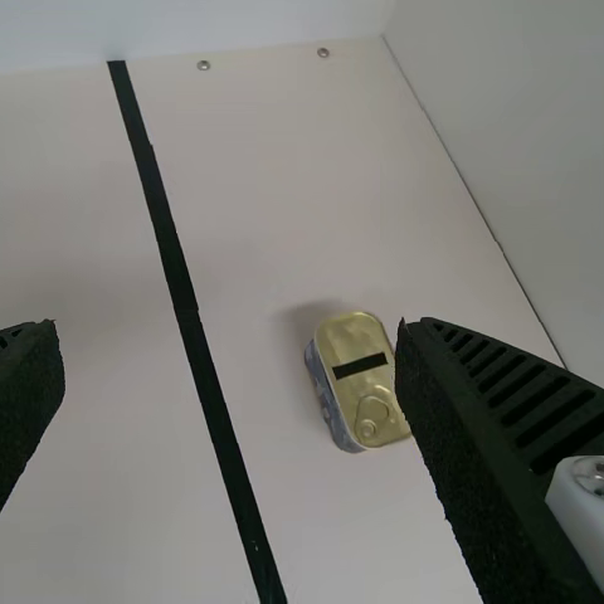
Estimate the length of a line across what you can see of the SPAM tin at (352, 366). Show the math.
Actual span ≈ 9.9 cm
Opposite edges: (335, 316), (380, 447)
Span in pixels = √((380 − 335)² + (447 − 316)²) = 139 px
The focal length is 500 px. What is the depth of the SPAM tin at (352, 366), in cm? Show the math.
Distance from the camera = focal length × actual span / span in pixels = 500 × 9.9 / 139 = 35.6 cm
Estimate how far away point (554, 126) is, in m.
0.399
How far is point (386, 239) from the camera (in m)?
0.470
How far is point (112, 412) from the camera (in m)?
0.368
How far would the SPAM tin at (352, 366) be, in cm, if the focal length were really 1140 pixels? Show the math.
Distance from the camera = focal length × actual span / span in pixels = 1140 × 9.9 / 139 = 81.2 cm
